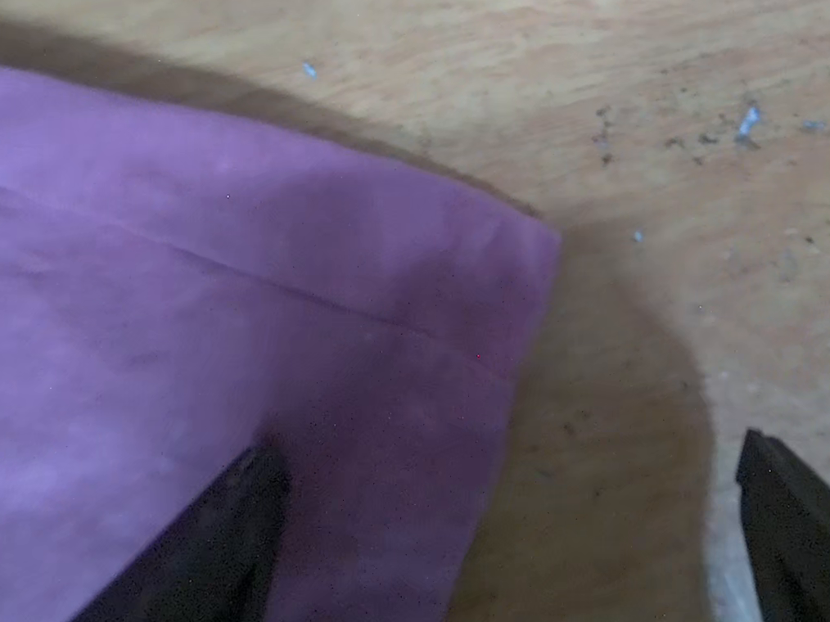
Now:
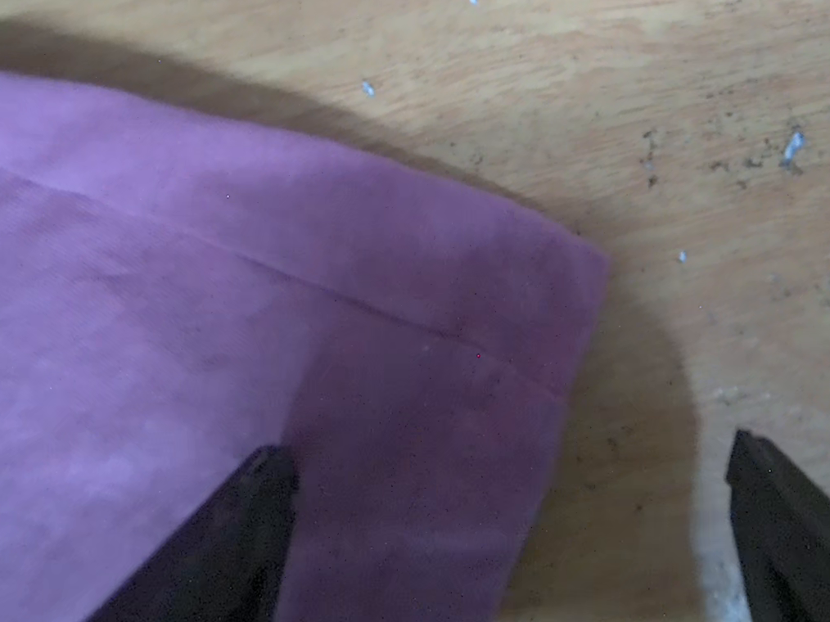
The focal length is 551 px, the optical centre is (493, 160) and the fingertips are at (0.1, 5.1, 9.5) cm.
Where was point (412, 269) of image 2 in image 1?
[356, 255]
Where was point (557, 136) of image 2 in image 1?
[508, 115]
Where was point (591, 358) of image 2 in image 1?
[544, 341]
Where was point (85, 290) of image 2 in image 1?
[4, 289]
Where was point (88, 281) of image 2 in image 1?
[8, 279]
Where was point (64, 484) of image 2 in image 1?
out of view
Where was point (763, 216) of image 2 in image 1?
[719, 192]
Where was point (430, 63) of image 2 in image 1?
[375, 42]
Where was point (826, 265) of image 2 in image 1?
[783, 240]
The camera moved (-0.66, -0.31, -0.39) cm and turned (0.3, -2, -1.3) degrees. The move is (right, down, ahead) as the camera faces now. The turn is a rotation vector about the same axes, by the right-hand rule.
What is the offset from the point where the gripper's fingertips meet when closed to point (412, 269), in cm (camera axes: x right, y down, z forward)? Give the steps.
Same point in image 1: (356, 255)
Lens distortion: small
Without the rotation = (356, 255) rotated by (-0.3, 2, 1.3) degrees = (374, 254)
Disparity in x = 374 − 412 = -38 px
Pixels from centre = 374 − 493 = -119 px
Depth = (focal length × move right − pixels from centre × move ahead) ÷ disparity = (551 × (-0.66) − (-119) × (-0.39)) ÷ (-38) = (-363.66 − 46.41) ÷ (-38) = -410.07 ÷ (-38) = 10.8 cm
Right of the camera = (x − centre x) × depth ÷ focal length = (412 − 493) × 10.8 ÷ 551 = -1.6 cm
Down from the camera = (y − centre y) × depth ÷ focal length = (269 − 160) × 10.8 ÷ 551 = 2.1 cm
Offset = (right, down, depth) − fingertips = (-1.6, 2.1, 10.8) − (0.1, 5.1, 9.5) = (-1.7, -3.0, 1.3) cm
Is that point where the fingertips would close? no
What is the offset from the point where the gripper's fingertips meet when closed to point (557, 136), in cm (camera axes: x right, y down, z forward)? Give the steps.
Same point in image 1: (508, 115)
Lens distortion: small
Without the rotation = (508, 115) rotated by (-0.3, 2, 1.3) degrees = (528, 118)
Disparity in x = 528 − 557 = -29 px
Pixels from centre = 528 − 493 = 35 px
Depth = (focal length × move right − pixels from centre × move ahead) ÷ disparity = (551 × (-0.66) − 35 × (-0.39)) ÷ (-29) = (-363.66 − (-13.65)) ÷ (-29) = -350.01 ÷ (-29) = 12.1 cm
Right of the camera = (x − centre x) × depth ÷ focal length = (557 − 493) × 12.1 ÷ 551 = 1.4 cm
Down from the camera = (y − centre y) × depth ÷ focal length = (136 − 160) × 12.1 ÷ 551 = -0.5 cm
Offset = (right, down, depth) − fingertips = (1.4, -0.5, 12.1) − (0.1, 5.1, 9.5) = (1.3, -5.6, 2.6) cm
Is that point where the fingertips would close? no
